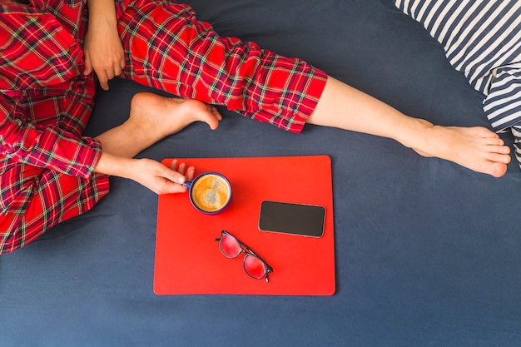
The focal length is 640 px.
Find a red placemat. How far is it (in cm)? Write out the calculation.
Position in the image: (240, 219)
Edge pixels: (156, 257), (332, 205)
Apparent size = √((332 - 156)² + (257 - 205)²) = 184 px
Physical size ≈ 40.7 cm
Depth = focal length · physical size / apparent size = 640 · 40.7 / 184 = 141.6 cm
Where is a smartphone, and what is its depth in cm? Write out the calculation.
Position in the image: (292, 218)
Edge pixels: (260, 215), (325, 221)
Apparent size = √((325 - 260)² + (221 - 215)²) = 65 px
Physical size ≈ 14.3 cm
Depth = focal length · physical size / apparent size = 640 · 14.3 / 65 = 140.8 cm
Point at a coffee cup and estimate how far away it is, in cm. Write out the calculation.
Position in the image: (209, 192)
Edge pixels: (183, 184), (230, 198)
Apparent size = √((230 - 183)² + (198 - 184)²) = 49 px
Physical size ≈ 10.8 cm
Depth = focal length · physical size / apparent size = 640 · 10.8 / 49 = 141.1 cm
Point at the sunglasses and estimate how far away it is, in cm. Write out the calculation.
Position in the image: (249, 255)
Edge pixels: (220, 236), (268, 280)
Apparent size = √((268 - 220)² + (280 - 236)²) = 65 px
Physical size ≈ 14.0 cm
Depth = focal length · physical size / apparent size = 640 · 14.0 / 65 = 137.8 cm
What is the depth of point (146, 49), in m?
1.434
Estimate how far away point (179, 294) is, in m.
1.411
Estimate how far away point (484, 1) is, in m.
1.355
